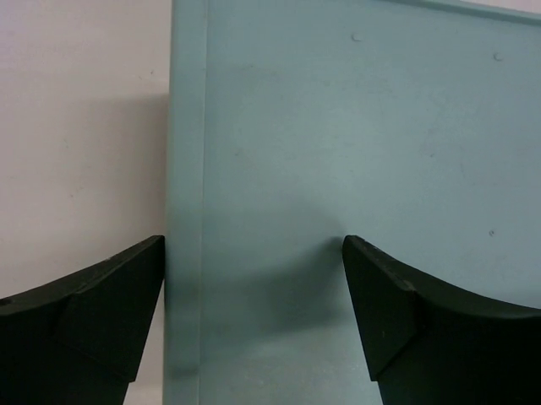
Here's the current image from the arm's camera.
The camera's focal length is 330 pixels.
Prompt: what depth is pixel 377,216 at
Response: 0.152 meters

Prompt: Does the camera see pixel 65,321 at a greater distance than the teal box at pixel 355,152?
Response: no

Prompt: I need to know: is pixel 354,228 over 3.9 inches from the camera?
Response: yes

